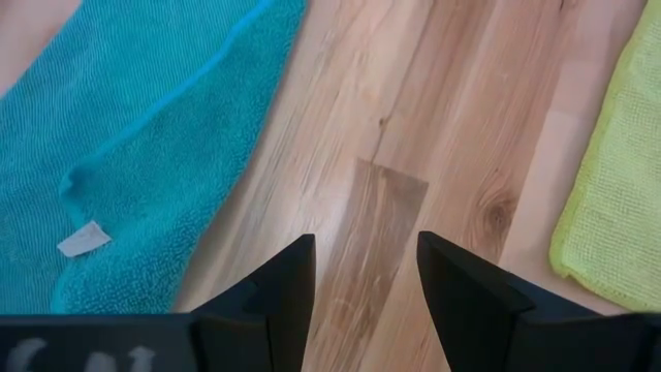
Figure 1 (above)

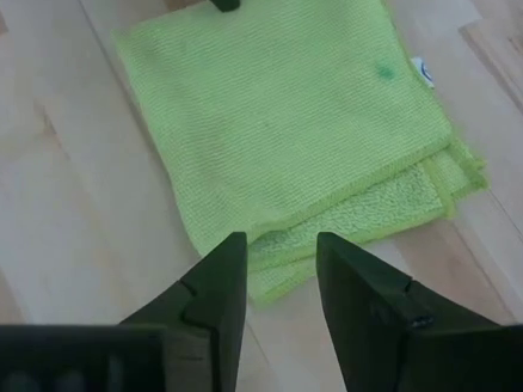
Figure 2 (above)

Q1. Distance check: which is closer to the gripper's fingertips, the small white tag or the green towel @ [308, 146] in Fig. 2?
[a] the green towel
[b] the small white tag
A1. [a] the green towel

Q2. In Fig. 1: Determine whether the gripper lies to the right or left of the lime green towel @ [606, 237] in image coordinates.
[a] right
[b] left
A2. [b] left

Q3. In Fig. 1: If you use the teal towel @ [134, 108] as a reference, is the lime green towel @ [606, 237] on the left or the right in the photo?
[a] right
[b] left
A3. [a] right

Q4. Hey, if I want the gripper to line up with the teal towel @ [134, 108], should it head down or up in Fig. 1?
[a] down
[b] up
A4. [b] up

